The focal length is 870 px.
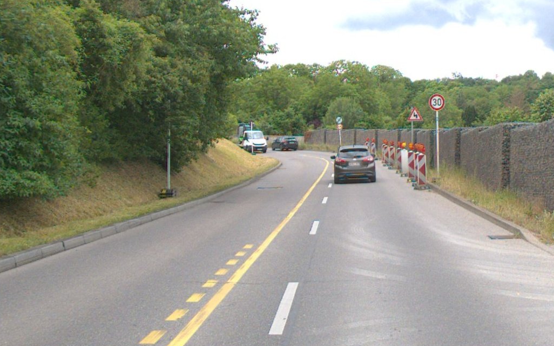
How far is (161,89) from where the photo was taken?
25.7 meters

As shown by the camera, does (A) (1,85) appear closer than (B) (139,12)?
Yes

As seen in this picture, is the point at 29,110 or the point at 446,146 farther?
the point at 446,146

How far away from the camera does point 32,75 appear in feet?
55.5

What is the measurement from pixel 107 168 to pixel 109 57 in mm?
6202

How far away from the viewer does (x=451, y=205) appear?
22.8 metres

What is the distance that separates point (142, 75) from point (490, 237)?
12057mm

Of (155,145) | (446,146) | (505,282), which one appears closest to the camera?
(505,282)

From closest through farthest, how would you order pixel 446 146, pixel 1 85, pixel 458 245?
pixel 458 245
pixel 1 85
pixel 446 146

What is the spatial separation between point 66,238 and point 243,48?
55.1 ft

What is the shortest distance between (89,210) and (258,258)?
8.79 metres

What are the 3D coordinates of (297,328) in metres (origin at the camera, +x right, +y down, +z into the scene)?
(0.18, 1.30, 7.69)

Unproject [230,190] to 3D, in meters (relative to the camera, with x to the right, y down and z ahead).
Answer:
(-1.70, 0.62, 32.71)

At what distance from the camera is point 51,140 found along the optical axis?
17.2 meters

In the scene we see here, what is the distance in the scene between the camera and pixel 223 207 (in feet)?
82.6

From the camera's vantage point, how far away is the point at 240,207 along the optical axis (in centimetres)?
2481

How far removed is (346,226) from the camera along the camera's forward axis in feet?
58.3

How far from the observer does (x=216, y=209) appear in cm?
2394

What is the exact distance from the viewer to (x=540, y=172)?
18115mm

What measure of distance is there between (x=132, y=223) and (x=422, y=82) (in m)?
16.3

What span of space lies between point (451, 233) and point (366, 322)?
8016 mm

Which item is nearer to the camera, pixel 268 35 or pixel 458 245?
pixel 458 245

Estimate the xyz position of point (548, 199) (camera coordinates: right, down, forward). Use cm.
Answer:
(557, 52, 1747)
